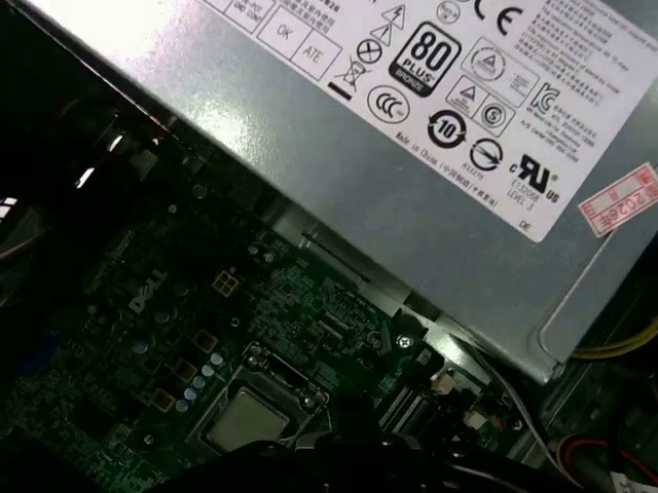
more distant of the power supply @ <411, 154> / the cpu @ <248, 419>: the cpu
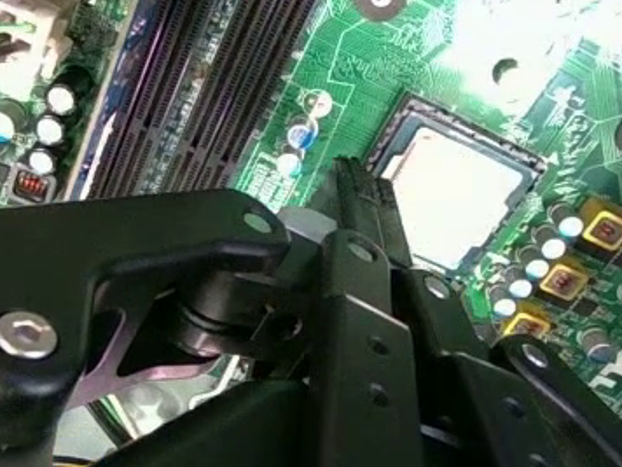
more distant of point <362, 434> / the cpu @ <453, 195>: the cpu @ <453, 195>
